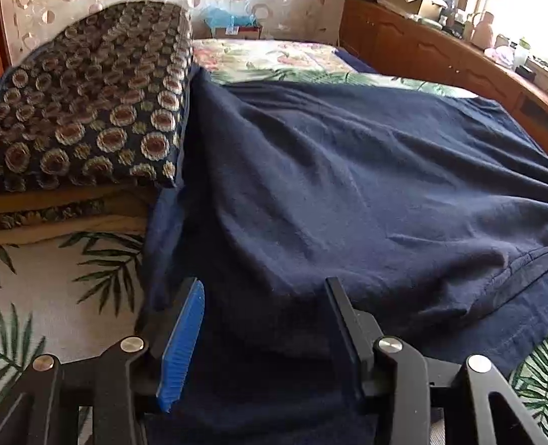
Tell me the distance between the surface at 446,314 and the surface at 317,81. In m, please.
Estimated: 0.299 m.
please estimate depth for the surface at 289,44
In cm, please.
129.8 cm.
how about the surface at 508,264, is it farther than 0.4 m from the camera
Nope.
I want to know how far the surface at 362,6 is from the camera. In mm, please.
The depth is 1639 mm.
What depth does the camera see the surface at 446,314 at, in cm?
Around 14.0 cm.
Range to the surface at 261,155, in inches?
The depth is 7.0 in.
